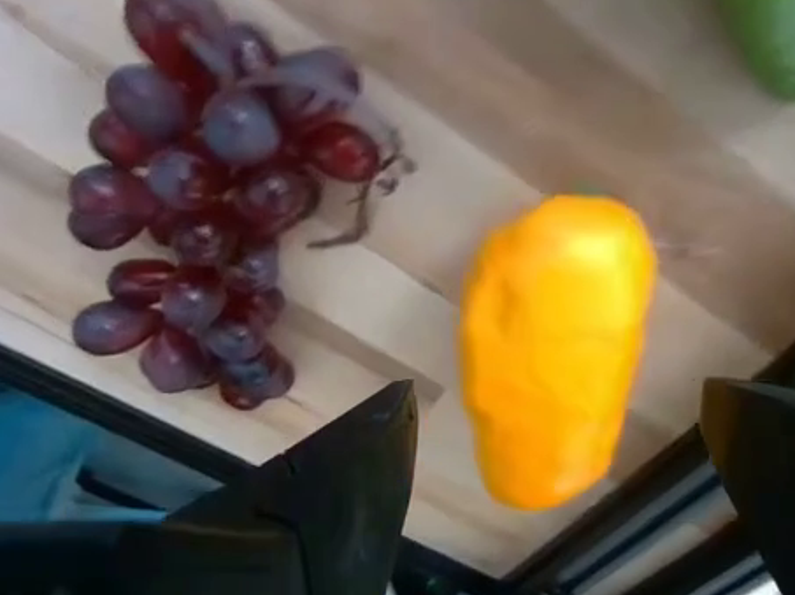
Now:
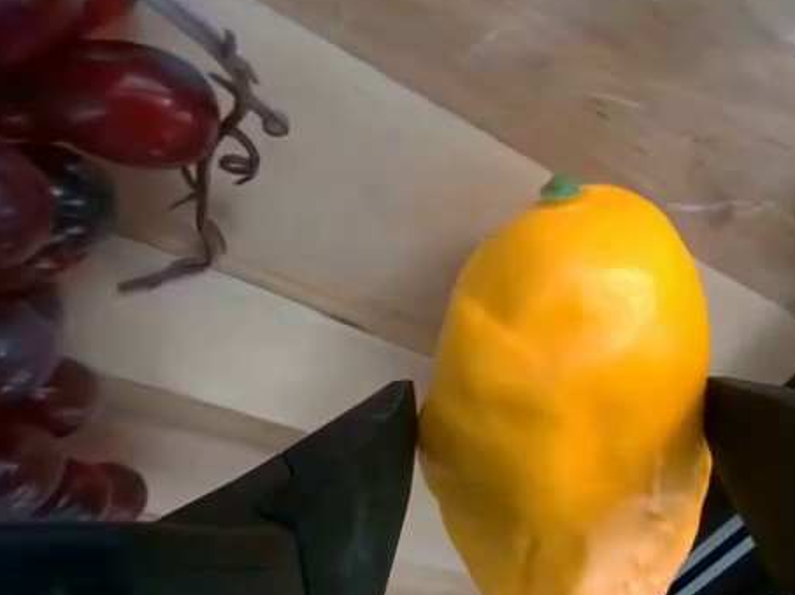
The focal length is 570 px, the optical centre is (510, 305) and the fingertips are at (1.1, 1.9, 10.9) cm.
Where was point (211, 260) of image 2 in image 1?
[359, 237]
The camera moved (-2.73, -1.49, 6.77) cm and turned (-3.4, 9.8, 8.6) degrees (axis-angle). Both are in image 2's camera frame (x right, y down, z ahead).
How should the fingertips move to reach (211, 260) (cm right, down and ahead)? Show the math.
Match in image 1: (359, 237)
Lens distortion: small
Corrected for the turn = (359, 237) rotated by (3.4, -9.8, -8.6) degrees = (235, 230)
Disparity in y = 230 − 260 = -30 px
Pixels from centre = 230 − 305 = -75 px
Depth = (focal length × move down − pixels from centre × move ahead) ÷ disparity = (570 × (-1.49) − (-75) × 6.77) ÷ (-30) = (-849.3 − (-507.75)) ÷ (-30) = -341.55 ÷ (-30) = 11.4 cm
Right of the camera = (x − centre x) × depth ÷ focal length = (211 − 510) × 11.4 ÷ 570 = -6.0 cm
Down from the camera = (y − centre y) × depth ÷ focal length = (260 − 305) × 11.4 ÷ 570 = -0.9 cm
Offset = (right, down, depth) − fingertips = (-6.0, -0.9, 11.4) − (1.1, 1.9, 10.9) = (-7.1, -2.8, 0.5) cm
Is that point where the fingertips would close? no
